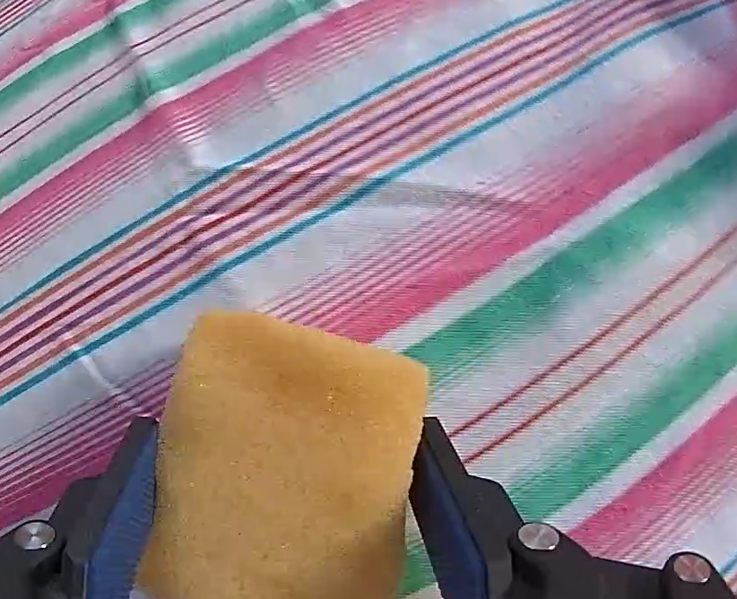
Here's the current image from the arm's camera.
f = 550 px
- spatial distance the yellow sponge block near column 286, row 490 to the spot at pixel column 386, row 267: 0.072 meters
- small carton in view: false
- deeper object, the spot at pixel column 13, row 498 vs the spot at pixel column 270, row 425: the spot at pixel column 13, row 498
